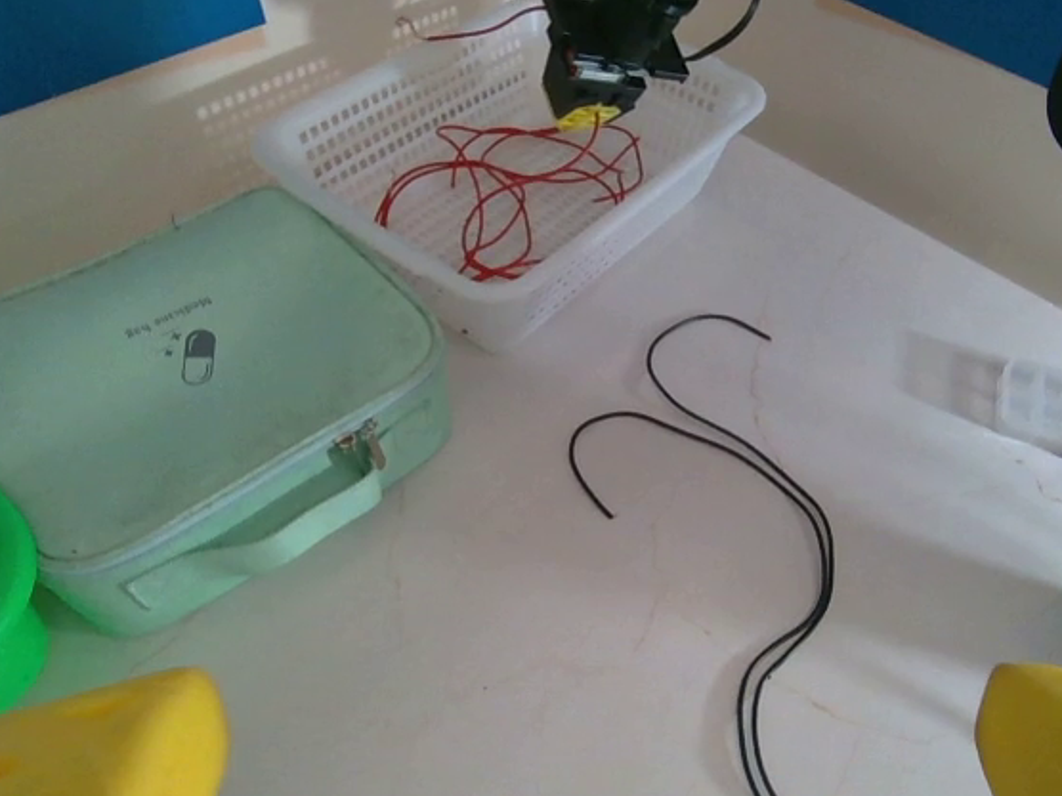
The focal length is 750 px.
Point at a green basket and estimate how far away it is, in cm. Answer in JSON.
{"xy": [10, 636], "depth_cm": 34.4}
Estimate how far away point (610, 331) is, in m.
0.59
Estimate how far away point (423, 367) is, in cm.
44.4
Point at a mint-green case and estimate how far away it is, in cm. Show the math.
Pixel: (207, 398)
Edges: (12, 496), (406, 290)
Size in pixels = √((406 - 12)² + (496 - 290)²) = 445 px
Actual size ≈ 23.6 cm
Depth = focal length · actual size / size in pixels = 750 · 23.6 / 445 = 39.8 cm
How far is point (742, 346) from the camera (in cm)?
58.9
